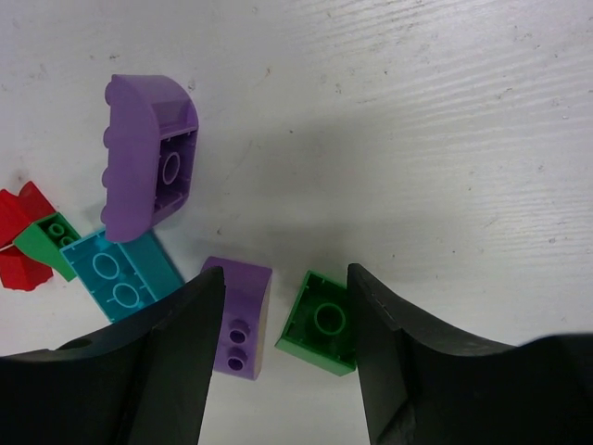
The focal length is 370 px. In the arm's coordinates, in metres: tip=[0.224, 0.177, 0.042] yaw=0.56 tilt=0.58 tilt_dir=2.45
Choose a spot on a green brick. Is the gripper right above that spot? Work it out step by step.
Green brick: pixel (50, 234)
Where the gripper would land: (295, 253)
Offset right in the image: about -0.118 m
Offset up in the image: about 0.008 m
Image right, in the arm's axes = (cos(yaw), sin(yaw)) = (cos(0.56), sin(0.56)) = (0.847, 0.531)
Image up, in the arm's axes = (-sin(yaw), cos(yaw)) = (-0.531, 0.847)
Move = offset right * image right + offset up * image up = -0.118 * (0.847, 0.531) + 0.008 * (-0.531, 0.847) = (-0.104, -0.056) m
New position = tip + move = (0.224, 0.177) + (-0.104, -0.056) = (0.120, 0.121) m
Length of the move = sqrt((-0.104)^2 + (-0.056)^2) = 0.118 m
Lined up (within 0.02 m)? 0.118 >= 0.02, so no
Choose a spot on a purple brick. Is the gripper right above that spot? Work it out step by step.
Purple brick: pixel (239, 351)
Where the gripper would land: (295, 253)
Offset right in the image: about -0.023 m
Offset up in the image: about -0.042 m
Image right, in the arm's axes = (cos(yaw), sin(yaw)) = (cos(0.56), sin(0.56)) = (0.847, 0.531)
Image up, in the arm's axes = (-sin(yaw), cos(yaw)) = (-0.531, 0.847)
Move = offset right * image right + offset up * image up = -0.023 * (0.847, 0.531) + (-0.042) * (-0.531, 0.847) = (0.003, -0.048) m
New position = tip + move = (0.224, 0.177) + (0.003, -0.048) = (0.227, 0.129) m
Length of the move = sqrt(0.003^2 + (-0.048)^2) = 0.048 m
Lined up (within 0.02 m)? 0.048 >= 0.02, so no
